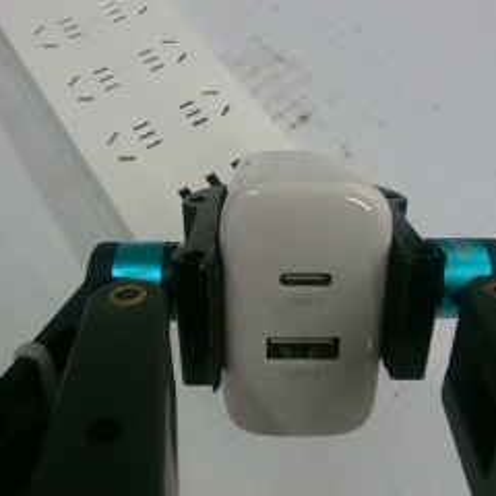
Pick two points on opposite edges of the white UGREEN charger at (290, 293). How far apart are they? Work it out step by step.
Real span: about 3.3 cm
Endpoints: (224, 293), (383, 293)
Span in the image = 383 - 224 = 159 px
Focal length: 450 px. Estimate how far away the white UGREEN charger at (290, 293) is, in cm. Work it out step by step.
Distance from the camera = focal length * real span / span in the image = 450 * 3.3 / 159 = 9.3 cm
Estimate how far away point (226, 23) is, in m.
0.289
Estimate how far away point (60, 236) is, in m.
0.216
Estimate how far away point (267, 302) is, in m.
0.092
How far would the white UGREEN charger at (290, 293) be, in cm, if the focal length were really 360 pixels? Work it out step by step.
Distance from the camera = focal length * real span / span in the image = 360 * 3.3 / 159 = 7.5 cm
